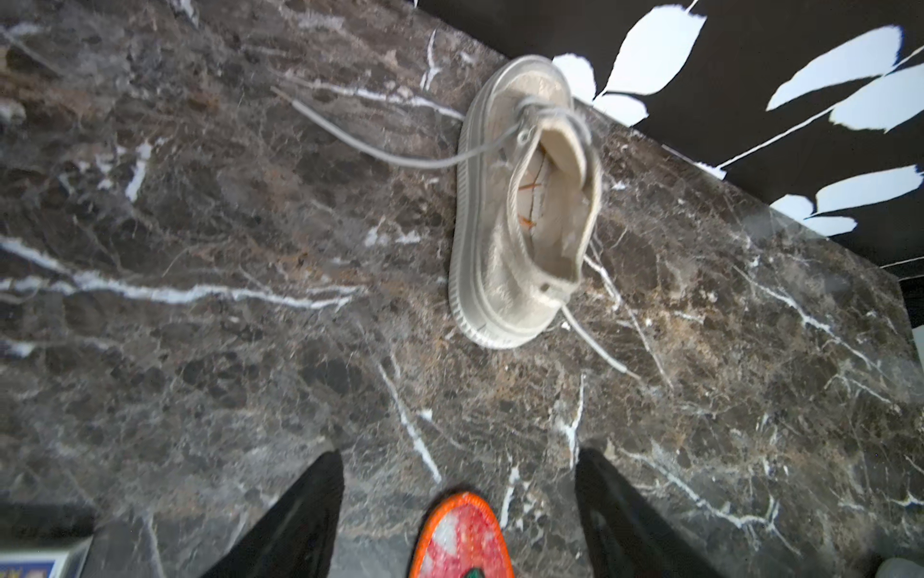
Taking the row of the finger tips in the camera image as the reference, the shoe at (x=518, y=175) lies above it.
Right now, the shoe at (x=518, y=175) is 16 cm from the gripper tips.
